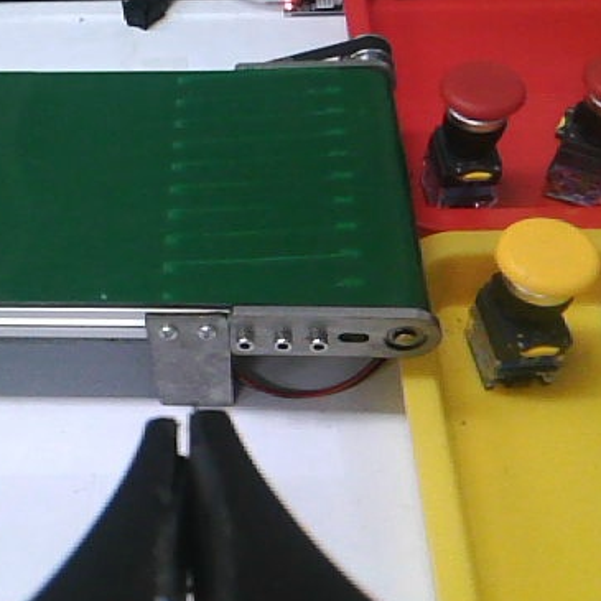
Using the wrist camera's axes, express the position of the yellow tray at pixel 568,488 relative to the yellow button at pixel 545,257 as left/right, up/down and forward/back distances.
[A] 17 mm right, 92 mm down, 19 mm forward
[B] 17 mm right, 92 mm up, 19 mm forward
A
Does the yellow tray at pixel 568,488 have to move farther from or closer to the camera to get to the red tray at pixel 539,4?
[A] closer
[B] farther
B
Quick check: is the red button at pixel 479,89 less than 20 mm wide?
[A] Yes
[B] No
B
Toward the red tray at pixel 539,4 in the image: is the yellow tray at pixel 568,488 moved up or down?
[A] down
[B] up
B
Quick one: in the image, is the red button at pixel 479,89 down or up from the yellow tray at pixel 568,488?
[A] down
[B] up
B
Holding the camera still, in which sideways direction must the red button at pixel 479,89 be moved to be centred in the image?
[A] left
[B] right
A
